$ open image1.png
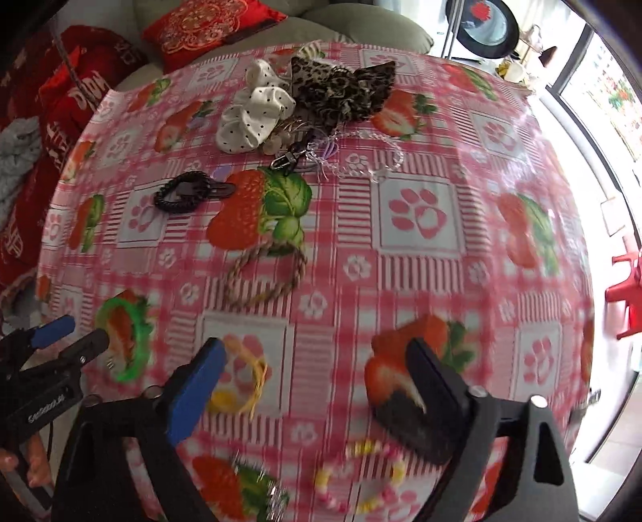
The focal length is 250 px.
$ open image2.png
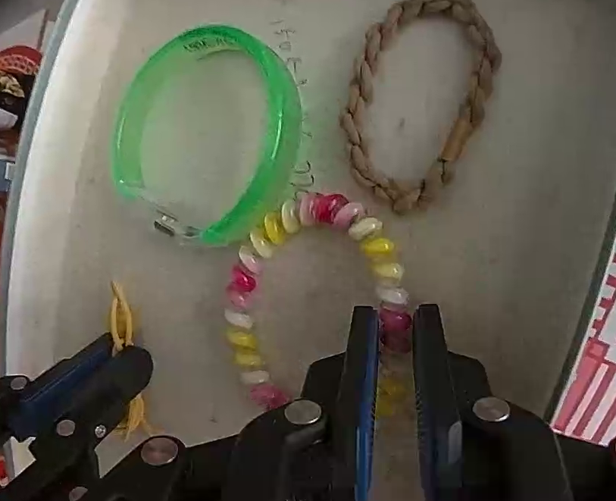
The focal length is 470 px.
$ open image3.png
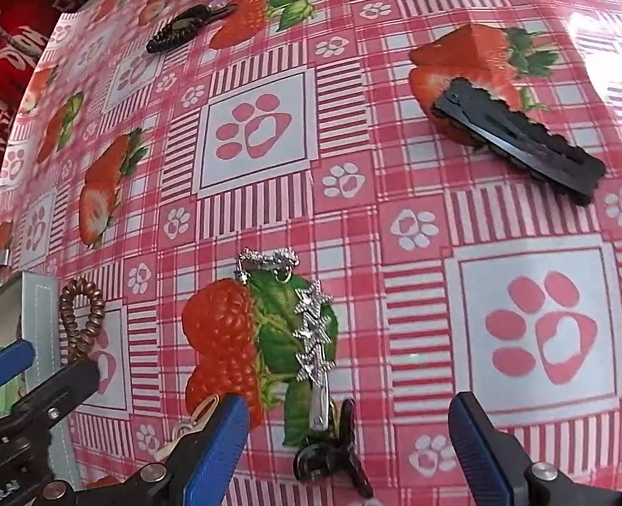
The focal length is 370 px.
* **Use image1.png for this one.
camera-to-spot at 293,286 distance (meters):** 0.173
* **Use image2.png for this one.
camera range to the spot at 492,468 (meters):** 0.068
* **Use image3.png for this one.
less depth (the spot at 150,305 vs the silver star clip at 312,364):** silver star clip at 312,364
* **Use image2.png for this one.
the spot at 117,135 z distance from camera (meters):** 0.162
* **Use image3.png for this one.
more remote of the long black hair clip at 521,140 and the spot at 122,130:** spot at 122,130
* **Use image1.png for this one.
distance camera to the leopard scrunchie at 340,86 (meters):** 0.175
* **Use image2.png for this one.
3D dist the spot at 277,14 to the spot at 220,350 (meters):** 0.116
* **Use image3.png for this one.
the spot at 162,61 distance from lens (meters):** 0.258
